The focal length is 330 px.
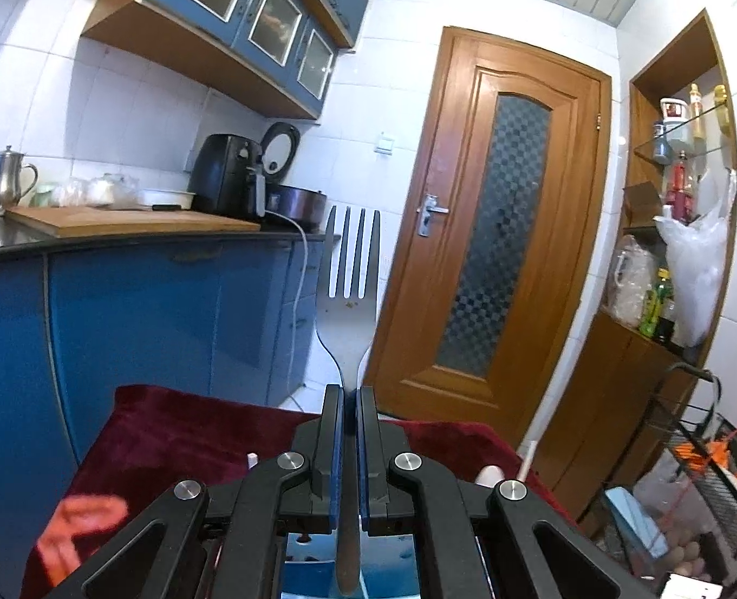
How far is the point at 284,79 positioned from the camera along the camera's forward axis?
1.036 m

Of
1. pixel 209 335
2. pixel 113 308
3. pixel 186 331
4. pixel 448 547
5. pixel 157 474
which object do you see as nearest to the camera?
pixel 448 547

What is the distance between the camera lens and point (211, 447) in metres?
0.330

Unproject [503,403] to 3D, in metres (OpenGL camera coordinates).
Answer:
(0.641, -0.487, -1.437)

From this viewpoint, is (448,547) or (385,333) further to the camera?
(385,333)

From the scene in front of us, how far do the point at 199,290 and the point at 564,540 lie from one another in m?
0.802

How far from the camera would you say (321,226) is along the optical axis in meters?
1.521

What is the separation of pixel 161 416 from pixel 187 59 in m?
1.068

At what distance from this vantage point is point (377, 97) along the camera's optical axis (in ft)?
4.442

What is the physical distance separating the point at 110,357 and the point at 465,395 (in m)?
1.400

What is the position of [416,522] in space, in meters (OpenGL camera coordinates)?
(0.011, -0.050, -0.062)

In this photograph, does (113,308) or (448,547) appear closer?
(448,547)

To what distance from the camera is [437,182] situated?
1.347 m

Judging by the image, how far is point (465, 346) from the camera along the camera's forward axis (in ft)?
4.761

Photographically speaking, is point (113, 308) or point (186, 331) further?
point (186, 331)

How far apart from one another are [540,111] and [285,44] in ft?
3.631

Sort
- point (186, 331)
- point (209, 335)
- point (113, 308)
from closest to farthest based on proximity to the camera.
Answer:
point (113, 308)
point (186, 331)
point (209, 335)

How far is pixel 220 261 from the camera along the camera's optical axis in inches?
30.28

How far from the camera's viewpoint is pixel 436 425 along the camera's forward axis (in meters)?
0.503

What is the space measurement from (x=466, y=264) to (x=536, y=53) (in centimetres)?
112.8

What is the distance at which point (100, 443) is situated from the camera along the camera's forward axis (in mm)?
255

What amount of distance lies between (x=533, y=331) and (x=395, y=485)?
1486 millimetres

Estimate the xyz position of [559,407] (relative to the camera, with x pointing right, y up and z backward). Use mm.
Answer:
(836, -462, -1233)
